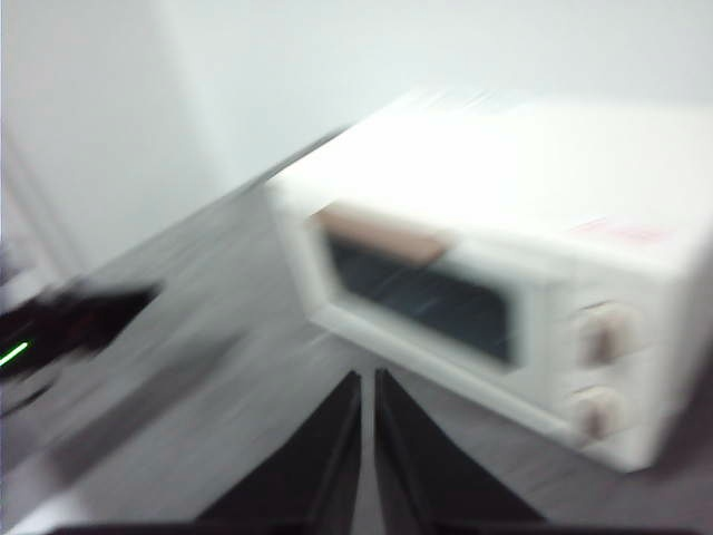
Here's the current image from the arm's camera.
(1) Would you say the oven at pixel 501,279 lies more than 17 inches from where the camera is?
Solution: No.
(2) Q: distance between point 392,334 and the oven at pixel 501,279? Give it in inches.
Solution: 7.0 inches.
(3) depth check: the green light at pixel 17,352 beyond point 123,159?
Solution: No.
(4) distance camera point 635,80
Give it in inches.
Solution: 25.2 inches.
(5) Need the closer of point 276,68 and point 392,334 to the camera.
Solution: Point 392,334.
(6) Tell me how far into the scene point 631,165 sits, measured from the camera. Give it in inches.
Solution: 13.9 inches.
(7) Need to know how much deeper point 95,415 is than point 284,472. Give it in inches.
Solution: 19.1 inches.
